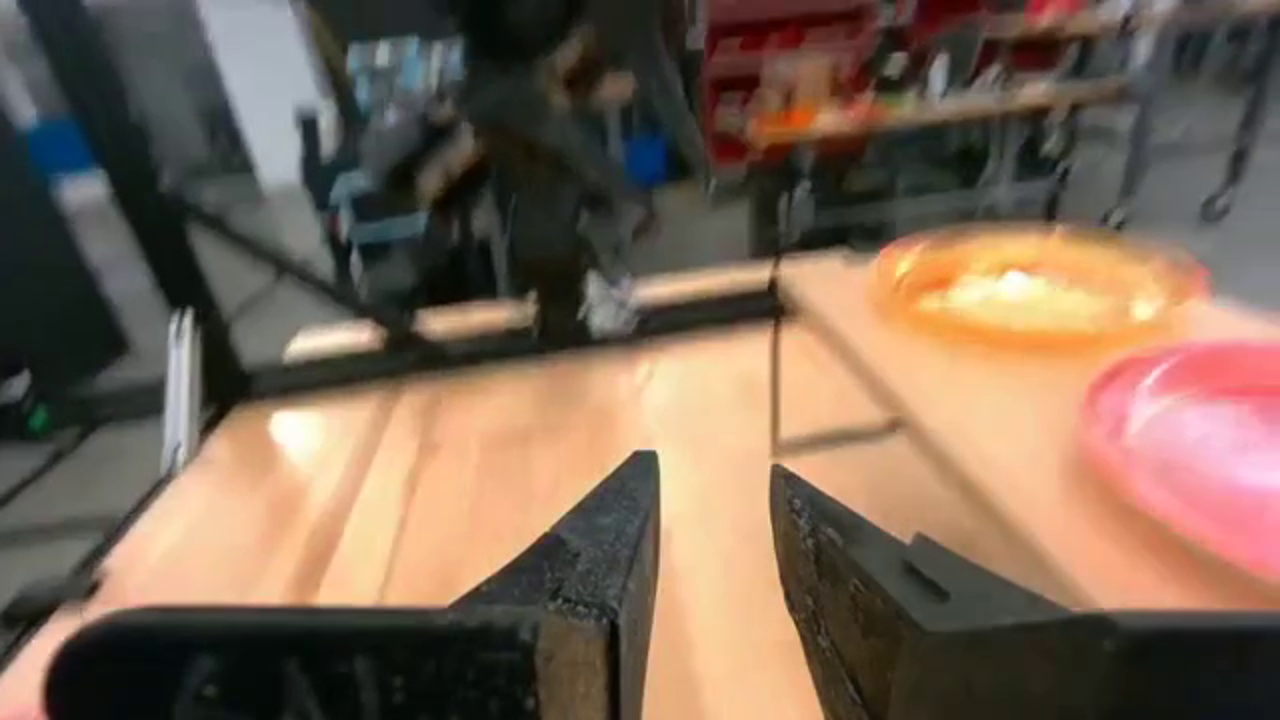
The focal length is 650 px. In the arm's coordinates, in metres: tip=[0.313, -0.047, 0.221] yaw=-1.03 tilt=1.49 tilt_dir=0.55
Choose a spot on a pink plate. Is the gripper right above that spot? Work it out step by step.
Pink plate: at (1181, 429)
Where the gripper would land: below the image
Gap right in the image: about 0.166 m
Gap up in the image: about 0.099 m
Image right, in the arm's axes = (cos(yaw), sin(yaw)) = (cos(-1.03), sin(-1.03)) = (0.515, -0.857)
Image up, in the arm's axes = (-sin(yaw), cos(yaw)) = (0.857, 0.515)
Move = gap right * image right + gap up * image up = 0.166 * (0.515, -0.857) + 0.099 * (0.857, 0.515) = (0.170, -0.091) m
Goal = tip + move = (0.313, -0.047) + (0.170, -0.091) = (0.483, -0.138) m
Length of the move = sqrt(0.170^2 + (-0.091)^2) = 0.193 m
Lined up (within 0.02 m)? 0.193 >= 0.02, so no
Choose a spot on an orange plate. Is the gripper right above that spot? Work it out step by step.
Orange plate: at (1015, 283)
Where the gripper would land: below the image
Gap right in the image: about 0.194 m
Gap up in the image: about 0.264 m
Image right, in the arm's axes = (cos(yaw), sin(yaw)) = (cos(-1.03), sin(-1.03)) = (0.515, -0.857)
Image up, in the arm's axes = (-sin(yaw), cos(yaw)) = (0.857, 0.515)
Move = gap right * image right + gap up * image up = 0.194 * (0.515, -0.857) + 0.264 * (0.857, 0.515) = (0.326, -0.030) m
Goal = tip + move = (0.313, -0.047) + (0.326, -0.030) = (0.639, -0.077) m
Length of the move = sqrt(0.326^2 + (-0.030)^2) = 0.327 m
Lined up (within 0.02 m)? 0.327 >= 0.02, so no
